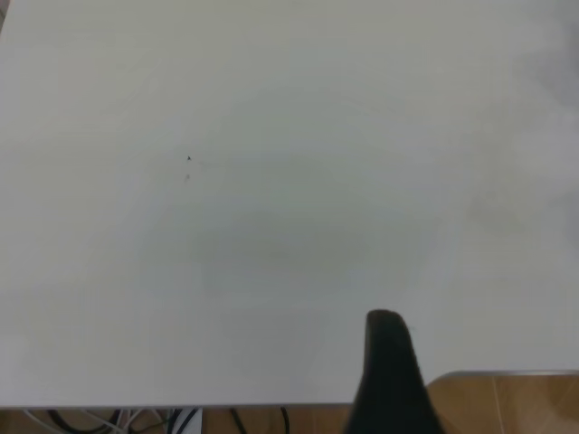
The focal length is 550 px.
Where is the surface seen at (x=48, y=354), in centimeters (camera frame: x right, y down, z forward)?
(-20.6, 11.0, 46.6)

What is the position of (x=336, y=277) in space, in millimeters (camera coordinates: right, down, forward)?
(37, 49, 502)

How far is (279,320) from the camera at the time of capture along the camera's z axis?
483mm

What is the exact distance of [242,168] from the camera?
54.9 centimetres

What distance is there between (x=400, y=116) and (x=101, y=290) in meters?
0.341

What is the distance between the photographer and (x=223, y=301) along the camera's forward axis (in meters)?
0.490

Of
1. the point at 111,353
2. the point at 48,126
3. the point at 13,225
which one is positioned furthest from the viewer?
the point at 48,126

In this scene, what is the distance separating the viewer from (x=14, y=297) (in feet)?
1.597

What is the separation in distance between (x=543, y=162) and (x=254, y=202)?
0.959ft

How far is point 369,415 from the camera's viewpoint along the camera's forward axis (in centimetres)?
9.1

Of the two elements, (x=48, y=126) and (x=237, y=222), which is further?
(x=48, y=126)

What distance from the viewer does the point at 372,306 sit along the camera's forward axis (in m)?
0.491

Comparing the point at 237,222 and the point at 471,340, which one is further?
the point at 237,222

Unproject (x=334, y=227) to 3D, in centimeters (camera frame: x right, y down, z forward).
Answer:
(3.7, 0.4, 52.4)

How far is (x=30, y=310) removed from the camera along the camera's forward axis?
482 millimetres

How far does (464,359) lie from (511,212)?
155mm

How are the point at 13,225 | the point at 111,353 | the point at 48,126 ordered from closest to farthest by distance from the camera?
the point at 111,353 → the point at 13,225 → the point at 48,126

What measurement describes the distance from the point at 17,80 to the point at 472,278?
502mm

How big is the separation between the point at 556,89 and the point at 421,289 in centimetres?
28.4

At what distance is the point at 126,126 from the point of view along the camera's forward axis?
56.6cm

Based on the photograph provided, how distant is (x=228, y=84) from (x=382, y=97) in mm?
164

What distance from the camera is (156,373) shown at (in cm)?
46.2

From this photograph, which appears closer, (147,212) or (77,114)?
(147,212)
